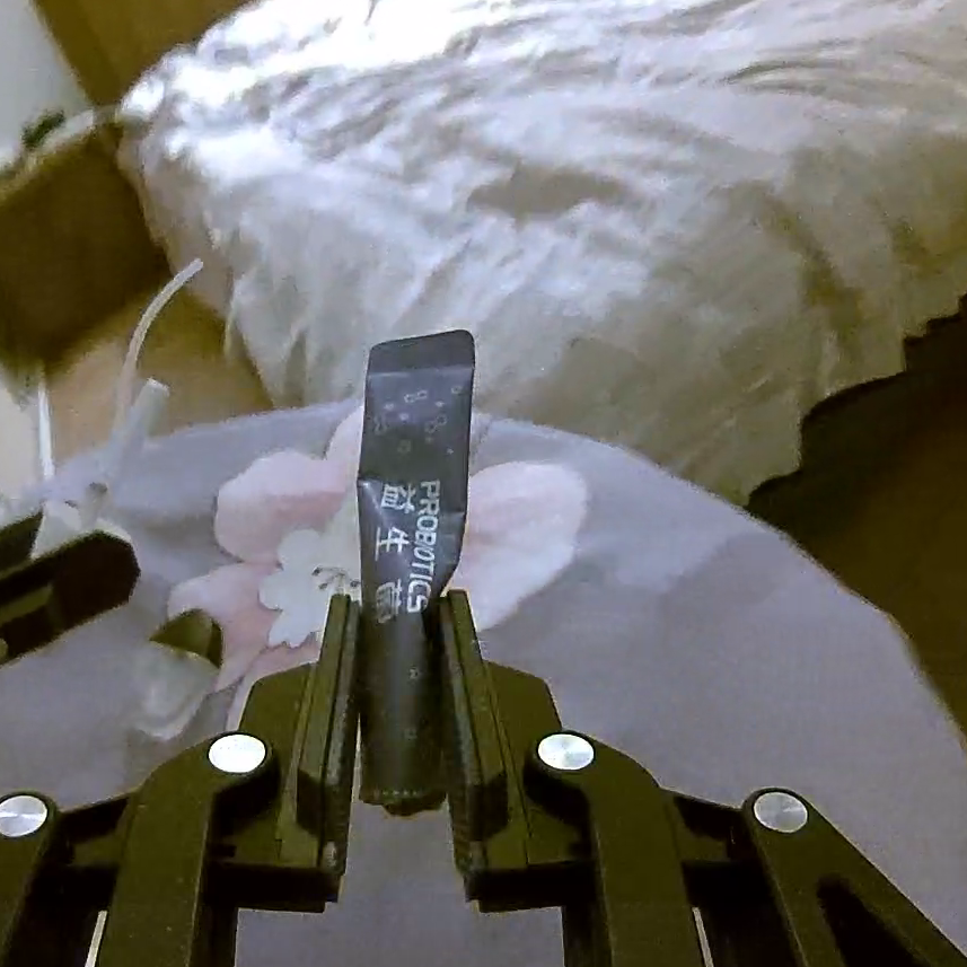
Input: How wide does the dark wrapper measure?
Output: 1.6 centimetres
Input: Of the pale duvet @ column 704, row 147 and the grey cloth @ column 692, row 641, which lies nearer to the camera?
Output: The grey cloth
